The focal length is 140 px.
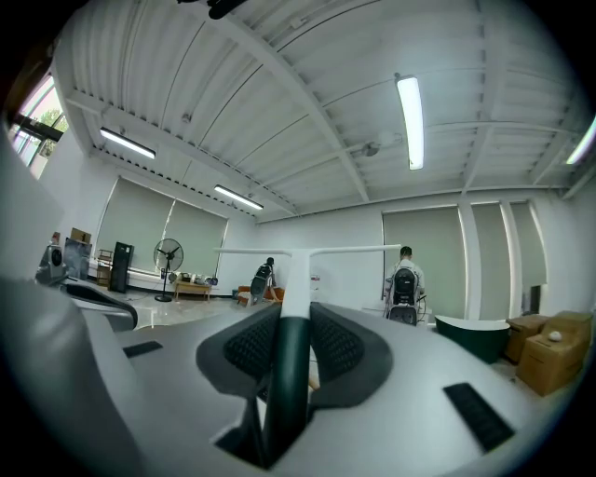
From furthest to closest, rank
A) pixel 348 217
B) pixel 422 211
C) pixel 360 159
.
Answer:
pixel 348 217 → pixel 422 211 → pixel 360 159

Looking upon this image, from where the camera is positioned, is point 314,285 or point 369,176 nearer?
point 369,176

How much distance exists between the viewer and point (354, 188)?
2564mm

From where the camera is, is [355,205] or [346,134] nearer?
[346,134]

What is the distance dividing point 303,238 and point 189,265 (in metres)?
3.19

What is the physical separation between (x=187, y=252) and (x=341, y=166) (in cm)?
418.6

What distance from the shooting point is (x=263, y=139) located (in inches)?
65.77

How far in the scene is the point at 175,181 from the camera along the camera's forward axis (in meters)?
2.76

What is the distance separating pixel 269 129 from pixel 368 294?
3041 millimetres

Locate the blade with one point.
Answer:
[312, 251]

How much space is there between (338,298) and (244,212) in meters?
3.88

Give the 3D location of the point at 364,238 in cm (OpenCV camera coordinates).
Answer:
(129.8, 5.0, 265.1)

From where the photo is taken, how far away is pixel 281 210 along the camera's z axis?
4.04 metres

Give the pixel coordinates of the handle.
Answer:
[291, 373]

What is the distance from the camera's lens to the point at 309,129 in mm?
1469

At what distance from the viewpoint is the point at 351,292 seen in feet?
8.20

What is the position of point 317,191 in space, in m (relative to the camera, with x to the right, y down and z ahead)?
(0.368, -0.921, 2.843)

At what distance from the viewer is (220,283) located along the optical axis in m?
3.75

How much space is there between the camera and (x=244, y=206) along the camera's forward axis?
158.43 inches
